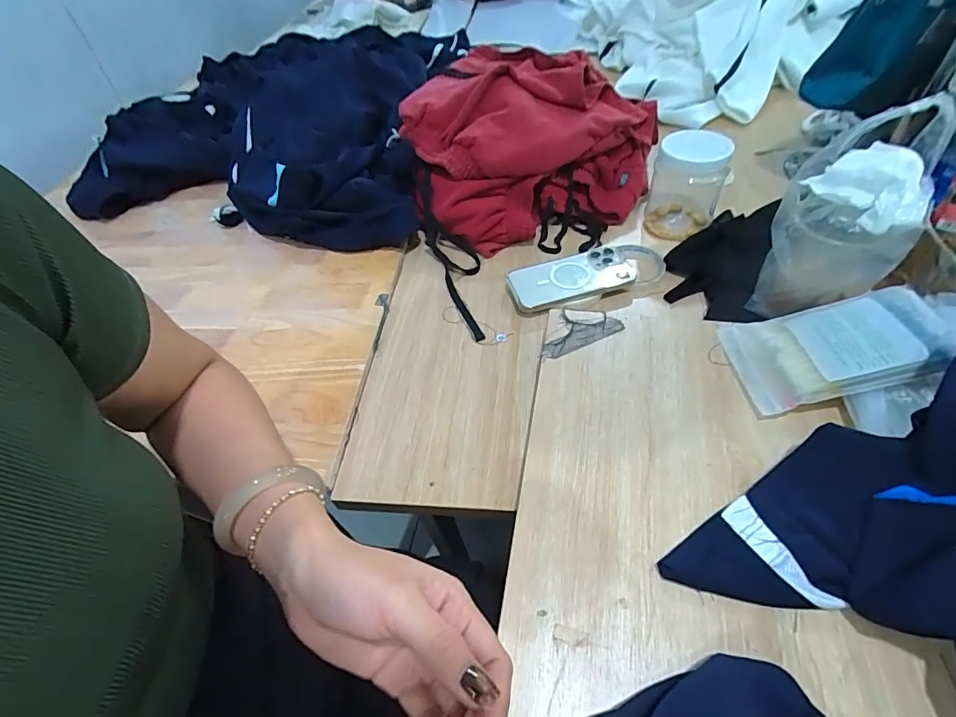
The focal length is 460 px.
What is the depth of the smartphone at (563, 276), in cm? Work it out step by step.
Edges: (511, 296), (633, 262)
Actual size across the line of sight ≈ 17.2 cm
Size in pixels = sqrt((633 - 511)^2 + (296 - 262)^2) = 127 px
Distance from the camera = focal length * actual size / size in pixels = 460 * 17.2 / 127 = 62.3 cm
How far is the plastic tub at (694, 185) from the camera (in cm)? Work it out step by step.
Edges: (699, 129), (676, 241)
Actual size across the line of sight ≈ 16.5 cm
Size in pixels = sqrt((699 - 676)^2 + (241 - 129)^2) = 114 px
Distance from the camera = focal length * actual size / size in pixels = 460 * 16.5 / 114 = 66.6 cm
